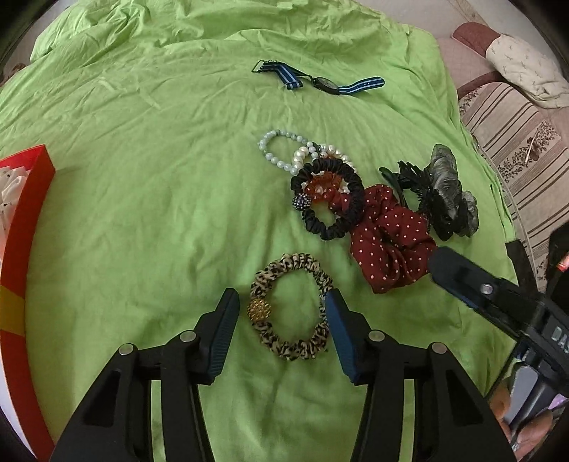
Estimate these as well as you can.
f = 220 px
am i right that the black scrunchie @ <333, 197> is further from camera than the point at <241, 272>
yes
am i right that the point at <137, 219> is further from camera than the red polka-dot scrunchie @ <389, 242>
no
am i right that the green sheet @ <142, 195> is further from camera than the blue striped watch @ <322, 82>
no
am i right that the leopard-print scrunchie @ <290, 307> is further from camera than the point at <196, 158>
no
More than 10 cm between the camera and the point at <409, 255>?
yes
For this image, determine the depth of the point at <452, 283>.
approximately 94 mm
